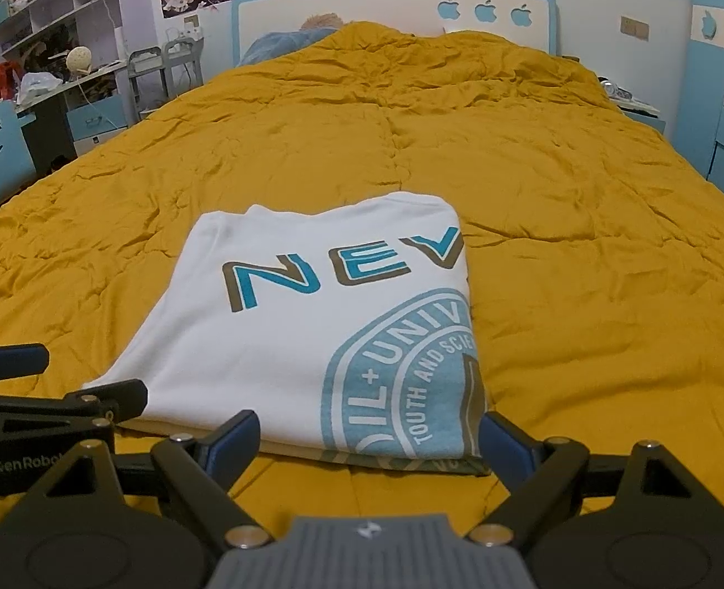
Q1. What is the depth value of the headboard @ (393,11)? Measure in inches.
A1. 60.5 inches

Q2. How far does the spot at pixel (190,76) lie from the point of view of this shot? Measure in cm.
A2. 173.6 centimeters

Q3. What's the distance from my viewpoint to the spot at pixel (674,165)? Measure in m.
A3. 0.662 meters

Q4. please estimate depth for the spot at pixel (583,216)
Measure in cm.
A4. 44.7 centimeters

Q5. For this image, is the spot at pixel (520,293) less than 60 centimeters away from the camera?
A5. Yes

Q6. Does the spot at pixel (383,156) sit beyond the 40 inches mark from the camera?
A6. No

